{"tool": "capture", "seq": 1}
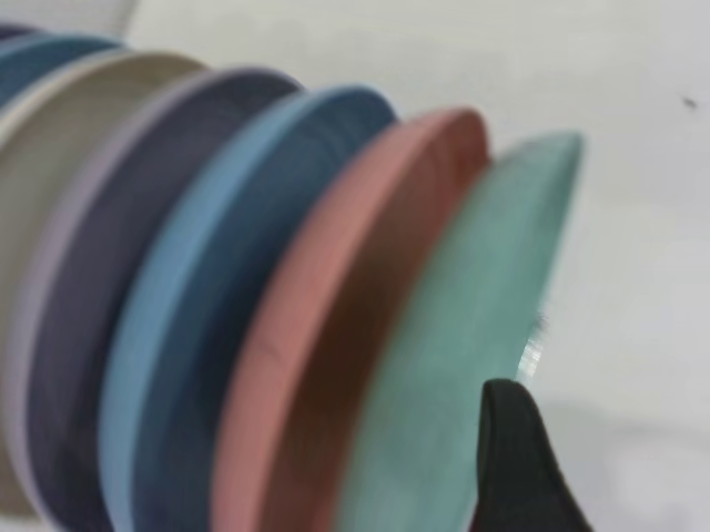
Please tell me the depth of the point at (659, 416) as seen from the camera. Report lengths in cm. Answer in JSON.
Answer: {"answer_cm": 33.4}
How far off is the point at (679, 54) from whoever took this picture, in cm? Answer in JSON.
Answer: {"answer_cm": 36.5}
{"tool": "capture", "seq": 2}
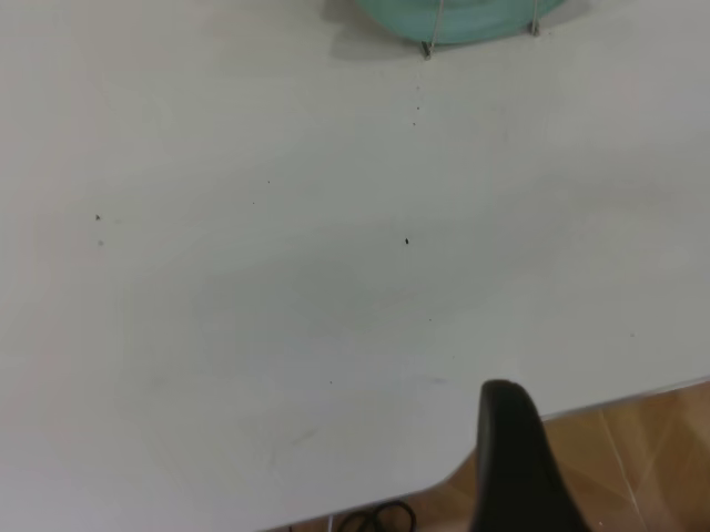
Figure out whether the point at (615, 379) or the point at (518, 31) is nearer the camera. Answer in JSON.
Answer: {"answer": "point at (615, 379)"}
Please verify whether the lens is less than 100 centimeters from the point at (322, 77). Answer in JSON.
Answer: {"answer": true}
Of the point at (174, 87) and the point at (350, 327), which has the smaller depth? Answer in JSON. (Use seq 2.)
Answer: {"answer": "point at (350, 327)"}
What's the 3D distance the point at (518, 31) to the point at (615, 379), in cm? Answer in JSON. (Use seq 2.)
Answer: {"answer_cm": 27.3}
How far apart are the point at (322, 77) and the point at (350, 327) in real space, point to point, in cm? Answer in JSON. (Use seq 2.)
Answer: {"answer_cm": 19.9}
